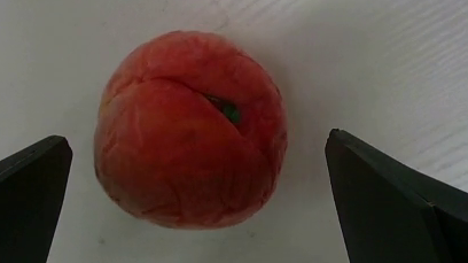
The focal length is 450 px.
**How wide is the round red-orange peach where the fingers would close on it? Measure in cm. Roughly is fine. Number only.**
6

